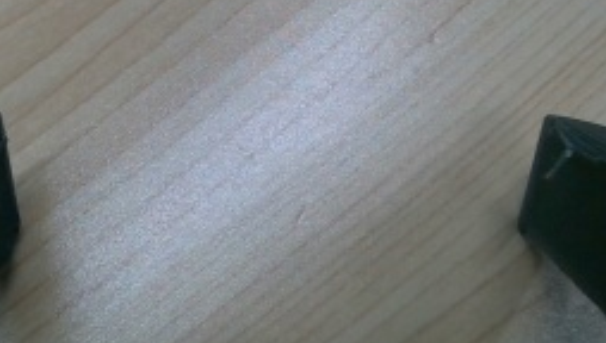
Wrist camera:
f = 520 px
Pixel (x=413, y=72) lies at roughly 11.4 cm from the camera.
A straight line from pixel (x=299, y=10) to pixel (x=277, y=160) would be 3.6 cm long.
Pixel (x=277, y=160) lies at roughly 10.3 cm from the camera.
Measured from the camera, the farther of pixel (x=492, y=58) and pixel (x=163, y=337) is pixel (x=492, y=58).
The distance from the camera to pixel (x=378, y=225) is 10.1 cm.
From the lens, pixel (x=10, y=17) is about 10.5 cm away.
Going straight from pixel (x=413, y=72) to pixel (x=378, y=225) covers 3.5 cm.
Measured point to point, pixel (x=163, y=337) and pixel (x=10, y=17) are 7.6 cm apart.
